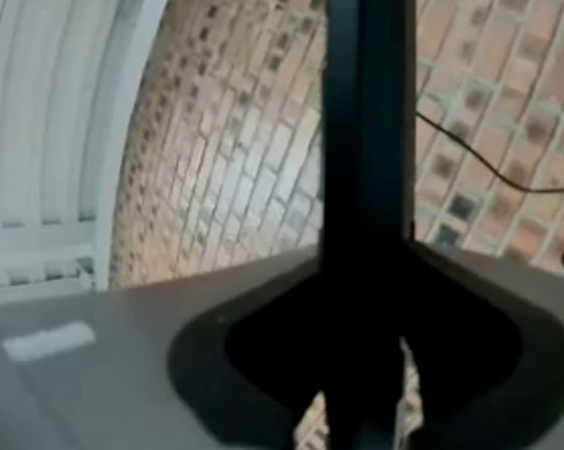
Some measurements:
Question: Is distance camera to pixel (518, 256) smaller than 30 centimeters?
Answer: No

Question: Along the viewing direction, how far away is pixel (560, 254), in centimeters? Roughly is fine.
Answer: 38 centimeters

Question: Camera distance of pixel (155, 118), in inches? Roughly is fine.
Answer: 46 inches

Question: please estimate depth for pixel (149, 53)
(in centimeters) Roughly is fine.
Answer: 117 centimeters

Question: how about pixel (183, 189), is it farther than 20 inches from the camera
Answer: Yes

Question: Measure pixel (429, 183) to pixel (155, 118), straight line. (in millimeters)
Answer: 1051 millimeters

